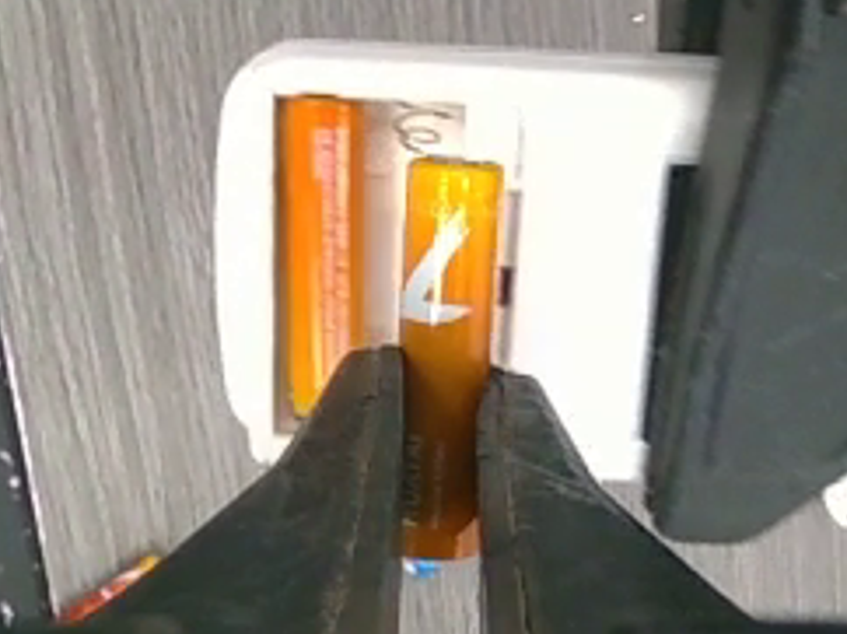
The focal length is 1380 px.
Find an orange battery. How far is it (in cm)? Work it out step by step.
Location: (449, 239)
Endpoints: (431, 559), (455, 164)
Span in the image = √((455 - 431)² + (559 - 164)²) = 396 px
Actual span ≈ 4.2 cm
Depth = focal length × actual span / span in the image = 1380 × 4.2 / 396 = 14.6 cm
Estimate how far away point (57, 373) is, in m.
0.331
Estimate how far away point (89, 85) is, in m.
0.320
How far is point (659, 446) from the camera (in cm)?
16.5
